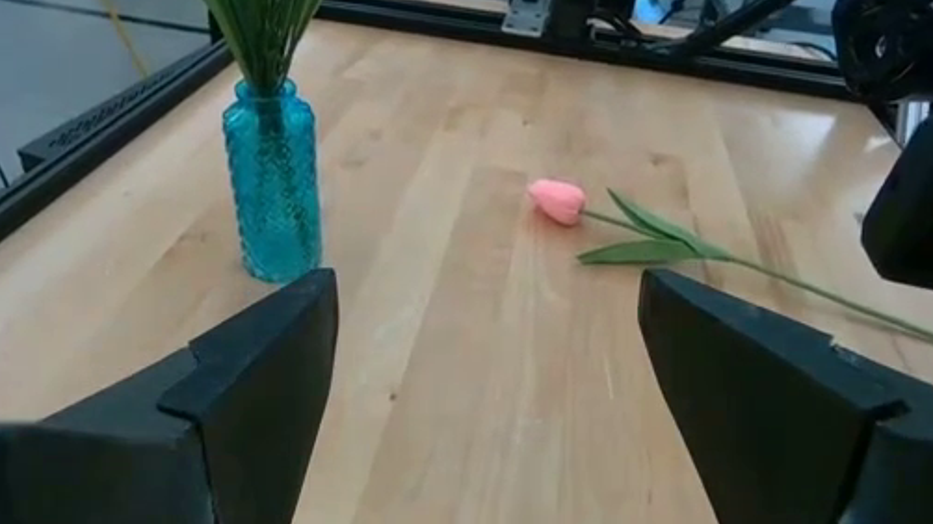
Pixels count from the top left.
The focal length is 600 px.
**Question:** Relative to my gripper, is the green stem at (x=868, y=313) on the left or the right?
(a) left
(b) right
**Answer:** (b)

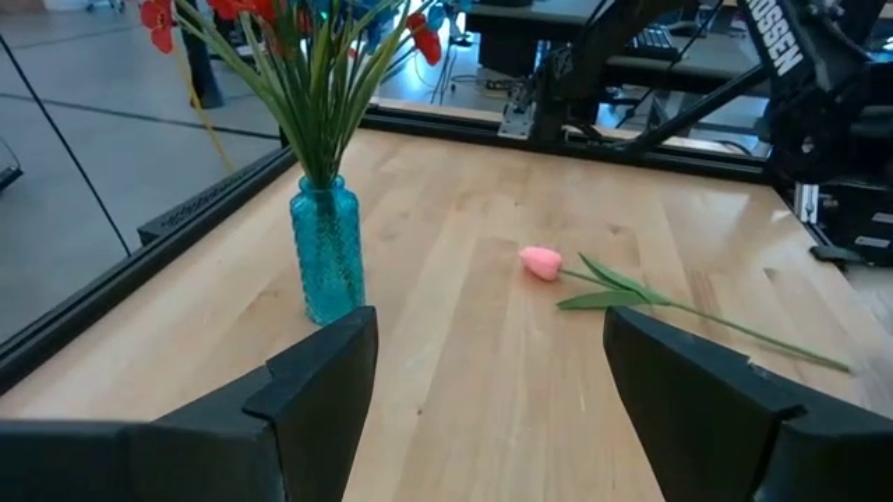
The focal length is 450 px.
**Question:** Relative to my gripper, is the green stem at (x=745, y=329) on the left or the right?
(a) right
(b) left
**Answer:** (a)

